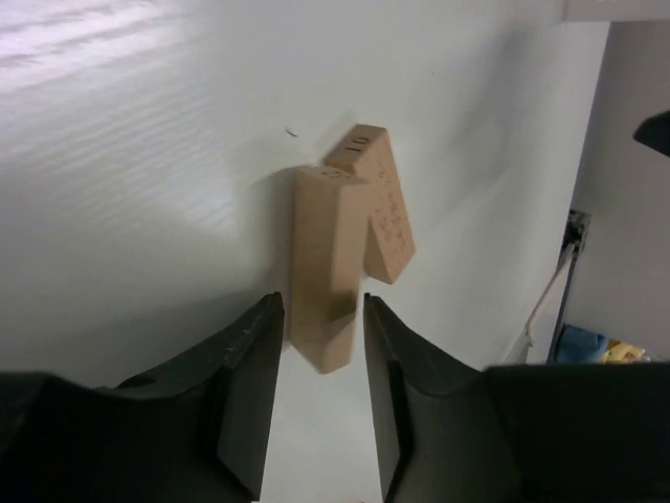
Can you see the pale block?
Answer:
yes
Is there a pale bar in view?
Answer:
yes
